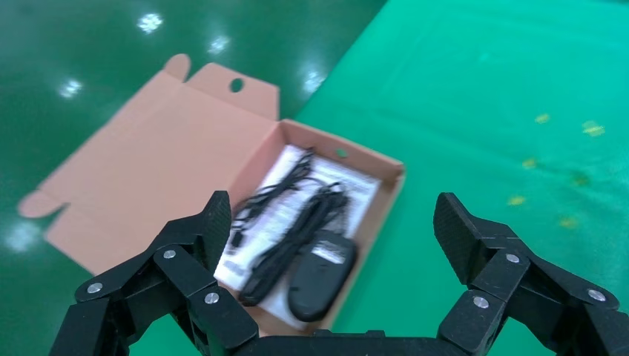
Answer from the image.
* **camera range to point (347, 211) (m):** 0.346
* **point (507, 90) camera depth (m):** 0.397
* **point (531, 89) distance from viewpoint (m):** 0.394
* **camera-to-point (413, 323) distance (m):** 0.292
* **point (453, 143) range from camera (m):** 0.373
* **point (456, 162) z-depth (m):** 0.361
